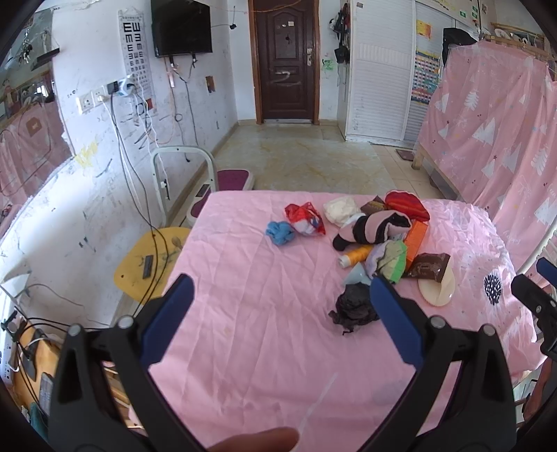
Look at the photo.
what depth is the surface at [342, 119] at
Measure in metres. approximately 2.43 m
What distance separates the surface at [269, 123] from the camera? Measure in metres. approximately 2.86 m
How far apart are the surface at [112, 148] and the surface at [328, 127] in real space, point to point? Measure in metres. approximately 2.62 m
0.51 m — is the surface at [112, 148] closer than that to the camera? nope
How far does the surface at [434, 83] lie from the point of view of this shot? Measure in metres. approximately 1.70 m
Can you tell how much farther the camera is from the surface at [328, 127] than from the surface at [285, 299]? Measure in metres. approximately 2.50 m
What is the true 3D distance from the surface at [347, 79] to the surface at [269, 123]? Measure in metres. approximately 1.29 m
